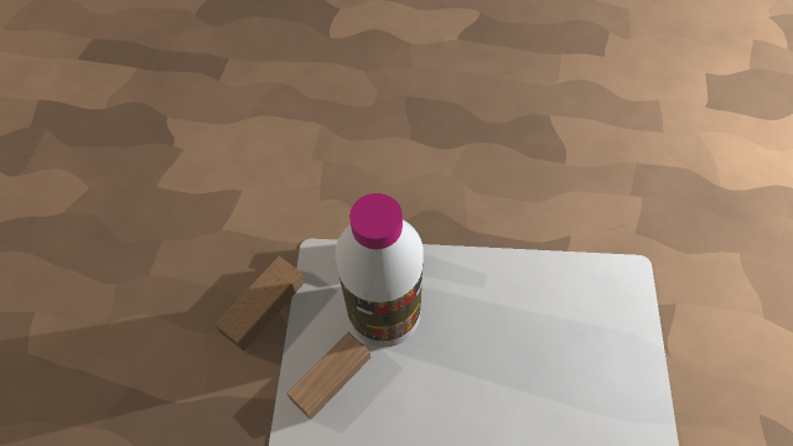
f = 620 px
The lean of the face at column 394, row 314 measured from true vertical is 0 degrees.
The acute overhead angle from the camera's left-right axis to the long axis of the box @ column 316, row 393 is 47 degrees.
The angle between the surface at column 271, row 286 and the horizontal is 0 degrees.
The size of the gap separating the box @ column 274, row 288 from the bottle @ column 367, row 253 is 41 millimetres.
